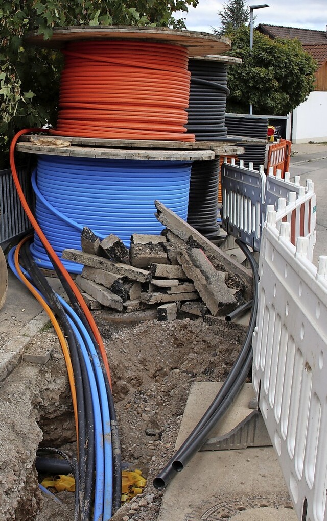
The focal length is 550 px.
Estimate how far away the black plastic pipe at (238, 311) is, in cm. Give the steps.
Edge pixels: (225, 320), (252, 304)
Physical size ≈ 32.3 cm
Size in the image = √((252 − 225)² + (320 − 304)²) = 31 px
Depth = focal length × physical size / size in the image = 550 × 32.3 / 31 = 573.1 cm
